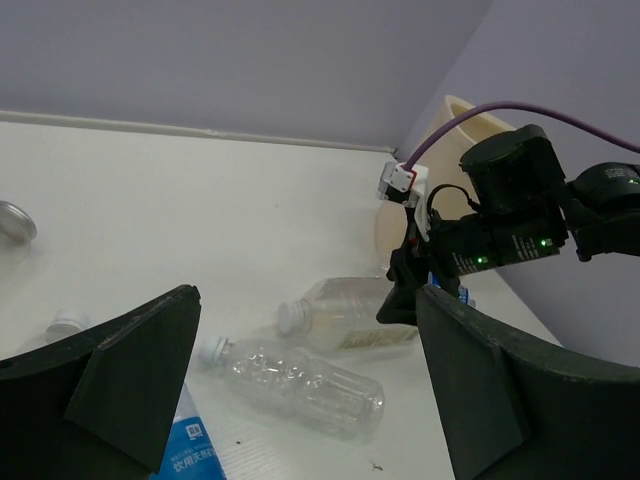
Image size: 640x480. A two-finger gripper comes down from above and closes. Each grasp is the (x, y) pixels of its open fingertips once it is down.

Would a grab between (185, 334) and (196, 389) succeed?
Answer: No

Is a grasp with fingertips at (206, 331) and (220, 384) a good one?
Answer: Yes

